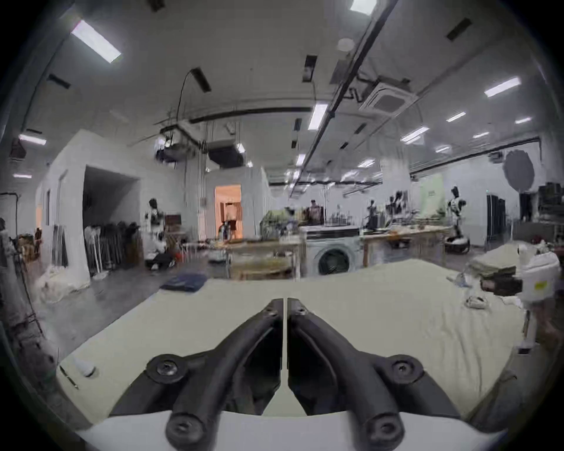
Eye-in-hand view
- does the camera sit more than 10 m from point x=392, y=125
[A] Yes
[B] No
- B
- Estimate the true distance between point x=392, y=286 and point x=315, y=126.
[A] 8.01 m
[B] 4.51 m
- B
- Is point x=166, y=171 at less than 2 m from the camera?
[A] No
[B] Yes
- A
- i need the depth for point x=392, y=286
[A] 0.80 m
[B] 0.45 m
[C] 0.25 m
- A
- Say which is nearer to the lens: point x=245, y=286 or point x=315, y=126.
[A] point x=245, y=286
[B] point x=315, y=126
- A
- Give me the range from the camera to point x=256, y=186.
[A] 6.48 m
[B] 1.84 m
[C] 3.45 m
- A
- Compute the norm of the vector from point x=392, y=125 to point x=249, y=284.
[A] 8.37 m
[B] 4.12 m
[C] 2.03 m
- A
